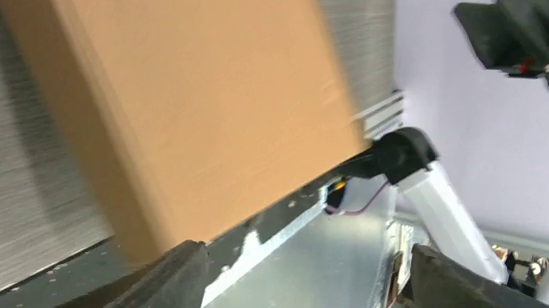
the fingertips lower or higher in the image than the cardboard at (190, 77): Lower.
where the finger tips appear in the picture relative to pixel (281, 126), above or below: Below.
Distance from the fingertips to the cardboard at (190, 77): 16 centimeters.
